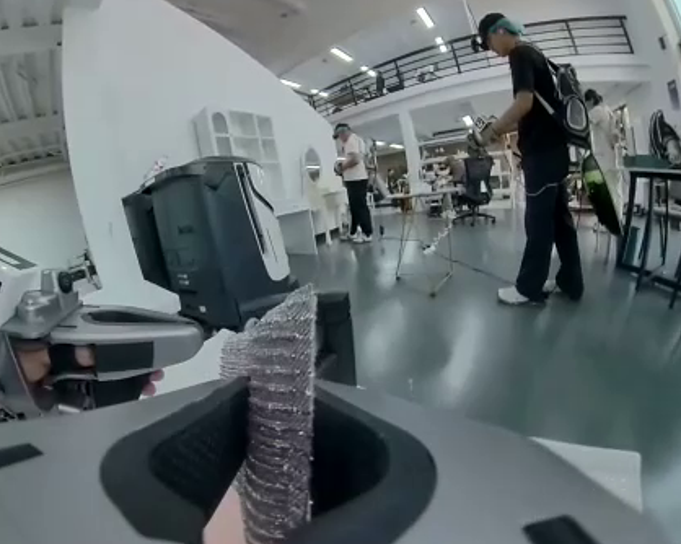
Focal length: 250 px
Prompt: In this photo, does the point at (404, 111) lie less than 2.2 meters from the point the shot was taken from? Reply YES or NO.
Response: NO

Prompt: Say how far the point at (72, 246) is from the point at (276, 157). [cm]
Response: My estimate is 342.9 centimeters.

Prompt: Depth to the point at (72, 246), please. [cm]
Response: Looks like 229.0 centimeters.

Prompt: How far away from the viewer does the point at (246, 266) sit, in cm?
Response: 126.6 centimeters.

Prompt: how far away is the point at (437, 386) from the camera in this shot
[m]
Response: About 0.928 meters from the camera.

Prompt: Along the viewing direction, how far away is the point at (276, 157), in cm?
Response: It's roughly 272.6 centimeters from the lens.

